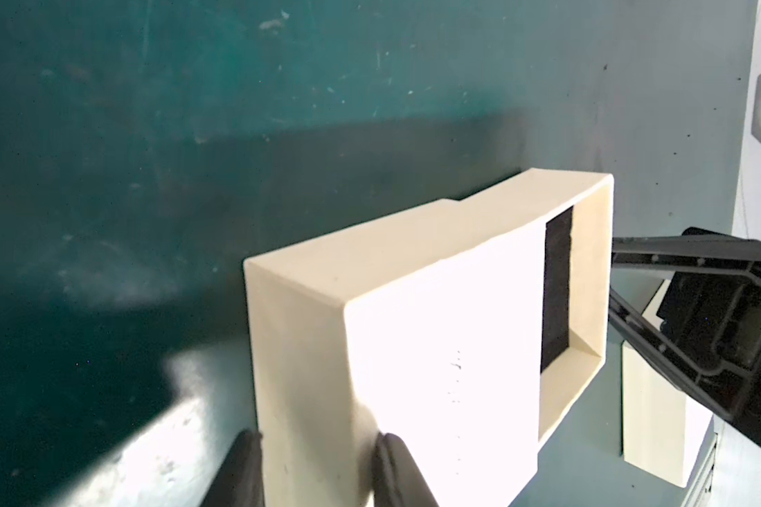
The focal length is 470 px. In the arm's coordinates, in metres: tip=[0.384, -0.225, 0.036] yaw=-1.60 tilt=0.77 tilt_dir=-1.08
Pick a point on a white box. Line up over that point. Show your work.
White box: pixel (397, 308)
Where the gripper would land: (320, 461)
Gap right in the image ≈ 0.013 m
Gap up in the image ≈ 0.029 m
Image right, in the arm's axes = (cos(yaw), sin(yaw)) = (cos(-1.60), sin(-1.60)) = (-0.029, -1.000)
Image up, in the arm's axes = (-sin(yaw), cos(yaw)) = (1.000, -0.029)
Move = gap right × image right + gap up × image up = 0.013 × (-0.029, -1.000) + 0.029 × (1.000, -0.029) = (0.029, -0.014) m
New position = tip + move = (0.384, -0.225) + (0.029, -0.014) = (0.413, -0.239) m
Length of the move = √(0.029² + (-0.014)²) = 0.032 m
Lined up before moving (within 0.02 m)? 0.032 ≥ 0.02, so no
